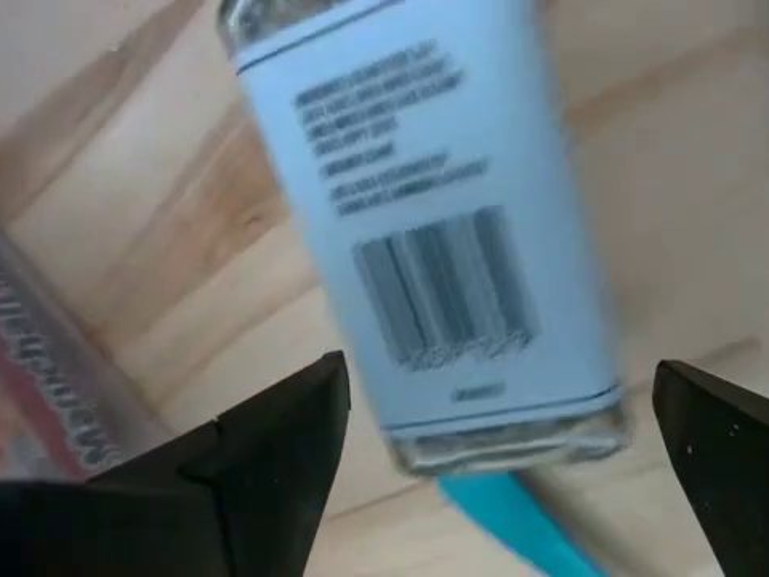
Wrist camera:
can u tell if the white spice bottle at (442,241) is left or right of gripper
left
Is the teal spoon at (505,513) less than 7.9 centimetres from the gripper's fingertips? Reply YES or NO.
YES.
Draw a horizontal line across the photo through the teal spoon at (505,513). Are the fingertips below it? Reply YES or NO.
NO.
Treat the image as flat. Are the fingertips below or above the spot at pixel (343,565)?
Above.
